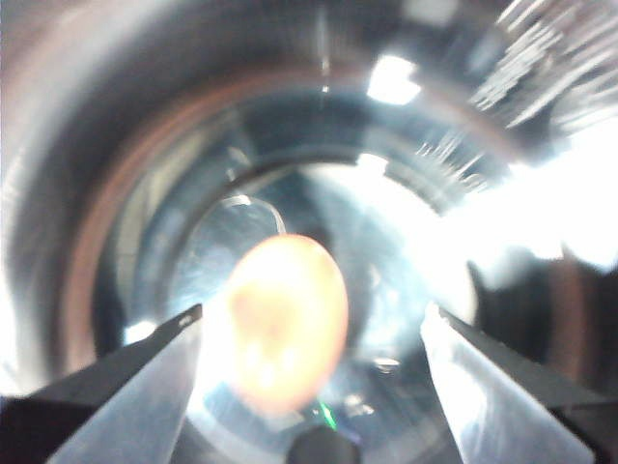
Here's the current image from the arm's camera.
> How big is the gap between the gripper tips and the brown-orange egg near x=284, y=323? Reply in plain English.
Straight-line range from the fingertips to the brown-orange egg near x=284, y=323: 1.0 cm.
